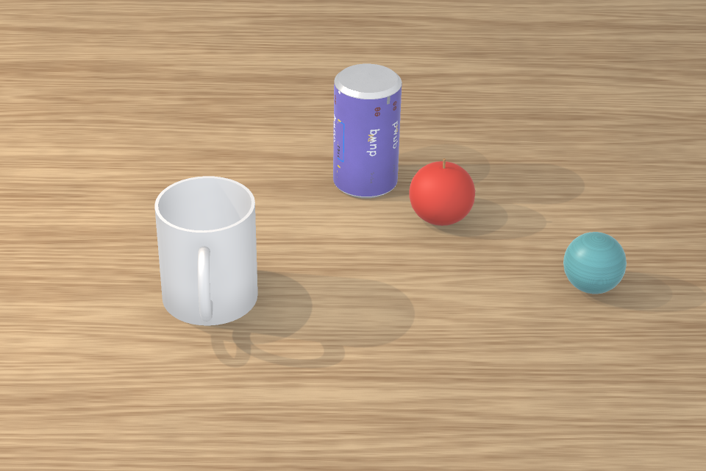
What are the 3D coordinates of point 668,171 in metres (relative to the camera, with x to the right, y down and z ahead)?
(0.331, -0.067, 1.422)

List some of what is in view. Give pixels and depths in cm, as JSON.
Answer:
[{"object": "mug", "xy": [207, 259], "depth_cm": 113.8}, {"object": "ball", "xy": [595, 263], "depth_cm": 121.3}]

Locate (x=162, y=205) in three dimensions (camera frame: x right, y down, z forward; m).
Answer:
(-0.167, -0.026, 1.195)

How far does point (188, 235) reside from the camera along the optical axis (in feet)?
3.764

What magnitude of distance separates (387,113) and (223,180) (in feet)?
0.640

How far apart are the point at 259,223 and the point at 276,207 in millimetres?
32

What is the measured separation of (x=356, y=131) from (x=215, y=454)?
387 mm

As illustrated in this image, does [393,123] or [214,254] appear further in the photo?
[393,123]

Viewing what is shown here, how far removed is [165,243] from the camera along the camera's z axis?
1169mm

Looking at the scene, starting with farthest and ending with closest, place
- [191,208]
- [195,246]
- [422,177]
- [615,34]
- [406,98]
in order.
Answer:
[615,34], [406,98], [422,177], [191,208], [195,246]

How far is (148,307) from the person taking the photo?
4.009 feet

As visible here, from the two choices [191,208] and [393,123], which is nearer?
[191,208]

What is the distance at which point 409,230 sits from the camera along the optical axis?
132.6 cm

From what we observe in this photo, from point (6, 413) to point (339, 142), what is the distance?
429 millimetres

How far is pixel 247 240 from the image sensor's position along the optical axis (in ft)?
3.858

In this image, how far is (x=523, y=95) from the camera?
1546mm

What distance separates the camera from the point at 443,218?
130.7cm

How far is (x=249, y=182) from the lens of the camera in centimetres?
139.1
